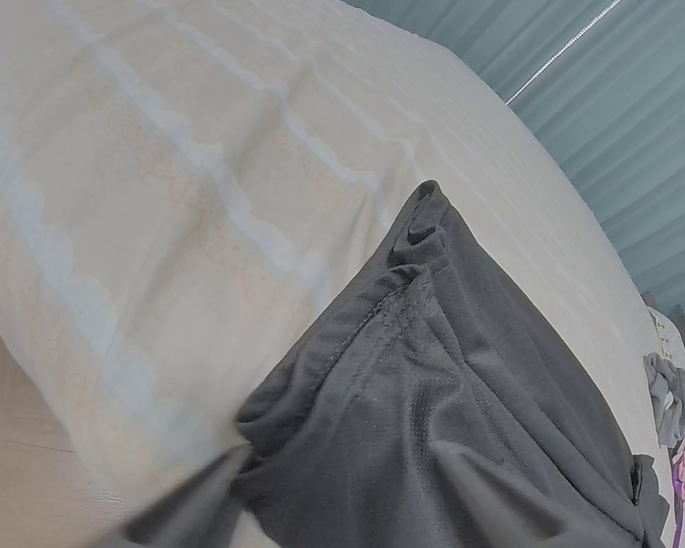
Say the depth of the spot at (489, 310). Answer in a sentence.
Relative to the camera, the spot at (489, 310) sits at a depth of 18 centimeters.
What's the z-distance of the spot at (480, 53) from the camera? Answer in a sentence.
The spot at (480, 53) sits 120 centimeters from the camera.
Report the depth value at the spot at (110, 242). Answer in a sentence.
From where the picture was taken, the spot at (110, 242) is about 9 centimeters away.
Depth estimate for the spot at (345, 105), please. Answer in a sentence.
The spot at (345, 105) appears at a camera distance of 23 centimeters.
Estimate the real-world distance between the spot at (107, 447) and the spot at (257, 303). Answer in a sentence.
The distance separating the spot at (107, 447) and the spot at (257, 303) is roughly 7 centimeters.
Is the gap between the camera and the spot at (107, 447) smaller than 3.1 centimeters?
No
